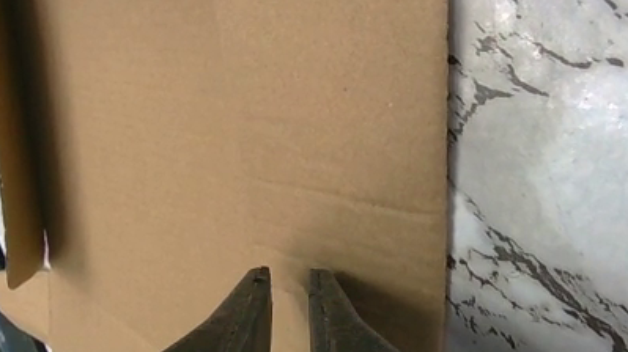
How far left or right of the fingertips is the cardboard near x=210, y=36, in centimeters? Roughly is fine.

2cm to the left, approximately.

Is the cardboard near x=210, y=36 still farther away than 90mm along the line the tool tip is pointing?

no

